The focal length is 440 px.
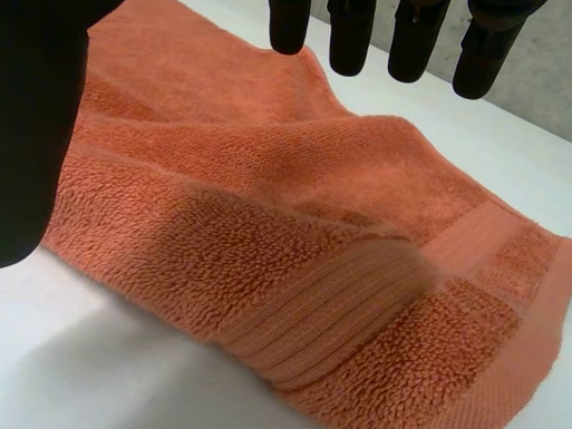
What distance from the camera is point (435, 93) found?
1.781 ft

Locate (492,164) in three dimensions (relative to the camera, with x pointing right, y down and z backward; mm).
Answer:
(197, -48, -430)

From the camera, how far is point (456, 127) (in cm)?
47.7

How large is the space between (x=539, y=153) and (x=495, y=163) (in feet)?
0.354

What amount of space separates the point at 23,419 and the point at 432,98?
50.4 centimetres

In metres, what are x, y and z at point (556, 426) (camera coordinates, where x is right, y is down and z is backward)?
(0.126, 0.099, -0.205)

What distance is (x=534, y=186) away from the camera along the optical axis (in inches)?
16.49

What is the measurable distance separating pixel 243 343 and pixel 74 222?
98 mm

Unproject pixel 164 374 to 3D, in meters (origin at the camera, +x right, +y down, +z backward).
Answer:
(-0.049, 0.065, -0.174)

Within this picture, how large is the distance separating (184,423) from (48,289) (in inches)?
3.34

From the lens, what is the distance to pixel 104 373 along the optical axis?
0.553 feet

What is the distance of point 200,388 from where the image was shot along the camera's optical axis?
6.86 inches

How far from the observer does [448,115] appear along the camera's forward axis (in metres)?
0.500

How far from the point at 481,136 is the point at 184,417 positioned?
43.3 centimetres

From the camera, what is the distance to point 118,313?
0.189m

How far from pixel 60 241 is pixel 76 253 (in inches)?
0.43

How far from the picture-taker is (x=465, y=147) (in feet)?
1.449

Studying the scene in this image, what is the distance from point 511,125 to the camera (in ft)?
1.809

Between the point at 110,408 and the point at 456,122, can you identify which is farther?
the point at 456,122
